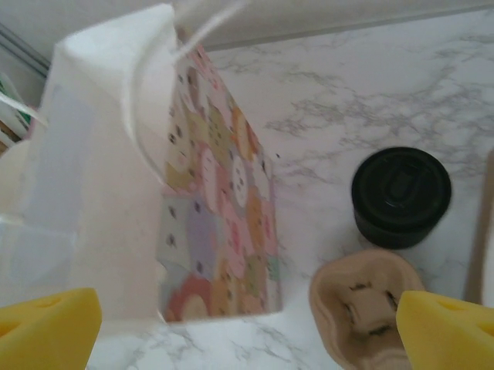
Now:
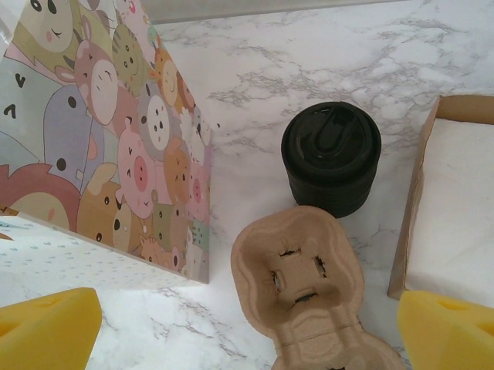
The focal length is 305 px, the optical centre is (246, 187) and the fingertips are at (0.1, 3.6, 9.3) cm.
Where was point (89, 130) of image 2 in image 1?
[208, 224]
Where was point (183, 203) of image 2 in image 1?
[261, 247]
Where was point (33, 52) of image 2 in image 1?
[175, 181]
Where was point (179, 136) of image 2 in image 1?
[253, 184]
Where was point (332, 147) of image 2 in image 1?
[404, 196]
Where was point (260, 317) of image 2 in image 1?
[341, 354]
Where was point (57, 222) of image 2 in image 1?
[201, 314]
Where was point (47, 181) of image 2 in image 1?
[194, 286]
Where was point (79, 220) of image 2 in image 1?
[212, 306]
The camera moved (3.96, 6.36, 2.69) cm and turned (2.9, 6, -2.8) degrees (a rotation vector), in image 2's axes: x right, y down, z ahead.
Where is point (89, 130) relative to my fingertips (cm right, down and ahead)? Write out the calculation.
Same point in image 1: (208, 224)
Lens distortion: small
With the camera's turn undone = (208, 224) rotated by (-2.9, -6, 2.8) degrees = (172, 238)
Shift in y = 238 − 130 = 108 px
Pixels from centre = 238 − 187 = 51 px
Depth = (focal length × move down − pixels from centre × move ahead) ÷ shift = (305 × 6.36 − 51 × 2.69) ÷ 108 = (1939.8 − 137.19) ÷ 108 = 1802.61 ÷ 108 = 16.7 cm
Right of the camera = (x − centre x) × depth ÷ focal length = (89 − 246) × 16.7 ÷ 305 = -8.6 cm
Down from the camera = (y − centre y) × depth ÷ focal length = (130 − 187) × 16.7 ÷ 305 = -3.1 cm
Offset = (right, down, depth) − fingertips = (-8.6, -3.1, 16.7) − (0.1, 3.6, 9.3) = (-8.7, -6.7, 7.4) cm
Would closing now pinch that exact spot? no
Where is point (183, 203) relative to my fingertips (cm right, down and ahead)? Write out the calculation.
Same point in image 1: (261, 247)
Lens distortion: small
With the camera's turn undone = (261, 247) rotated by (-2.9, -6, 2.8) degrees = (226, 263)
Shift in y = 263 − 203 = 60 px
Pixels from centre = 263 − 187 = 76 px
Depth = (focal length × move down − pixels from centre × move ahead) ÷ shift = (305 × 6.36 − 76 × 2.69) ÷ 60 = (1939.8 − 204.44) ÷ 60 = 1735.36 ÷ 60 = 28.9 cm
Right of the camera = (x − centre x) × depth ÷ focal length = (183 − 246) × 28.9 ÷ 305 = -6.0 cm
Down from the camera = (y − centre y) × depth ÷ focal length = (203 − 187) × 28.9 ÷ 305 = 1.5 cm
Offset = (right, down, depth) − fingertips = (-6.0, 1.5, 28.9) − (0.1, 3.6, 9.3) = (-6.1, -2.1, 19.6) cm
Would closing now pinch that exact spot? no
